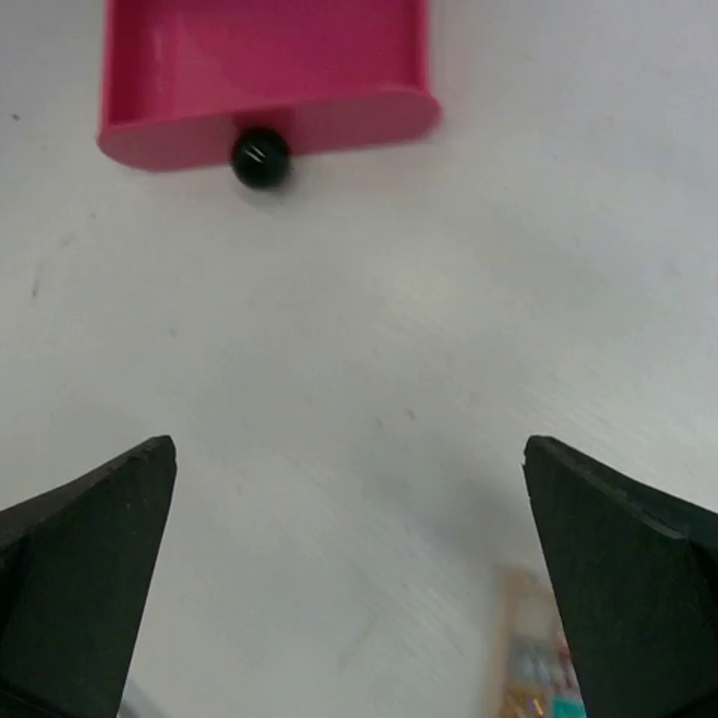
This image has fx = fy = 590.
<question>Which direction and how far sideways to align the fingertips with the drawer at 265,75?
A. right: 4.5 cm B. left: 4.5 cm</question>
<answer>B.</answer>
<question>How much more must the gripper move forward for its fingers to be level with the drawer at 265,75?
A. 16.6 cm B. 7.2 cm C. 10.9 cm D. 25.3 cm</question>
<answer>D.</answer>
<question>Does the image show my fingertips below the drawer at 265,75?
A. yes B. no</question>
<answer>A.</answer>
